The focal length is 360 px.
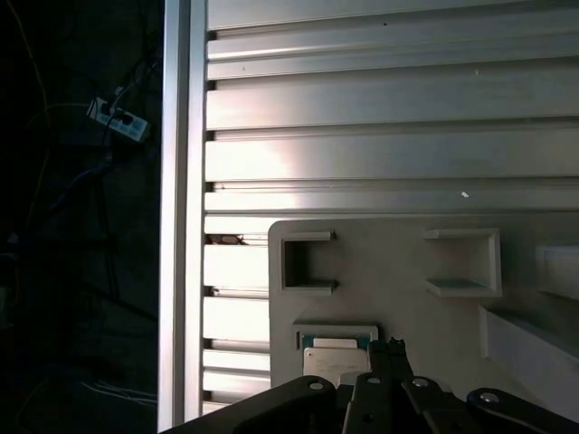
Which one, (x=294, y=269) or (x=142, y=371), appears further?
(x=142, y=371)

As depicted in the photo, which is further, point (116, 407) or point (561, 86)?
point (116, 407)

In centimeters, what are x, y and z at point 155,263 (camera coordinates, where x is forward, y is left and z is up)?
(124.3, 46.1, -13.8)

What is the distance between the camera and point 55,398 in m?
1.328

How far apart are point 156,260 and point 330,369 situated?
1.117 metres

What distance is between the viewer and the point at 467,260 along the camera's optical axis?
0.748ft

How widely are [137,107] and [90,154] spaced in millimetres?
250

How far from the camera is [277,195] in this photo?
0.860 feet

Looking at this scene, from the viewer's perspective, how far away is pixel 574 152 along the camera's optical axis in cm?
22.1

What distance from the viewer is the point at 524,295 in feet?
0.727

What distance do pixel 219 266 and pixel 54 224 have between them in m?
1.363

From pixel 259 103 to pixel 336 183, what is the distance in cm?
8.3

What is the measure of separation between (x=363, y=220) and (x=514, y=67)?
137mm

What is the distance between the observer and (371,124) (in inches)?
9.78

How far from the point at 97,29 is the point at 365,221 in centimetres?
152.7

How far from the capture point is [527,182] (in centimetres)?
22.7

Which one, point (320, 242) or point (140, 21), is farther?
point (140, 21)

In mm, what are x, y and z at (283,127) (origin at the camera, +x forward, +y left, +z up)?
(262, 3, 70)

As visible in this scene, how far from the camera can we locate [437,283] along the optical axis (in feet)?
0.716

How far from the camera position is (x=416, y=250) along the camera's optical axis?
0.767 ft

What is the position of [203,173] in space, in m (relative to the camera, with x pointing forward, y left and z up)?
(0.272, 0.064, 0.038)
